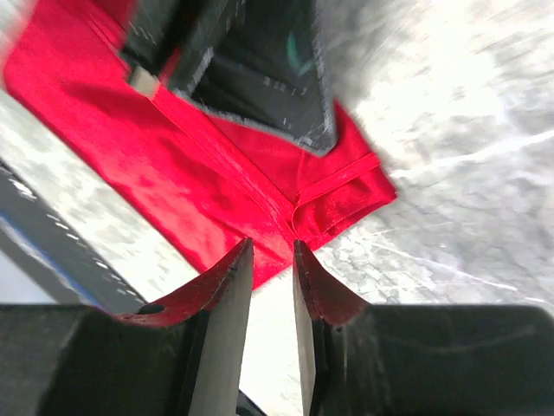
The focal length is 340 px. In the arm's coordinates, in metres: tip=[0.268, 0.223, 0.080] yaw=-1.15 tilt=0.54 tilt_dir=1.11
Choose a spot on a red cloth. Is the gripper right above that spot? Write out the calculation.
Red cloth: pixel (212, 181)
Spot straight below the gripper: (313, 192)
Gap right in the picture ≈ -0.073 m
Gap up in the picture ≈ -0.006 m (measured in the arm's xy plane; from this camera angle, the point appears above the landing spot)
Picture right, in the arm's axes = (cos(yaw), sin(yaw)) = (cos(-1.15), sin(-1.15)) = (0.408, -0.913)
Picture up, in the arm's axes = (-sin(yaw), cos(yaw)) = (0.913, 0.408)
Move = gap right × picture right + gap up × picture up = -0.073 × (0.408, -0.913) + (-0.006) × (0.913, 0.408) = (-0.035, 0.064) m
Target = tip + move = (0.268, 0.223) + (-0.035, 0.064) = (0.233, 0.287) m
Distance to move = √((-0.035)² + 0.064²) = 0.073 m
Lined up (within 0.02 m)? 0.073 ≥ 0.02, so no
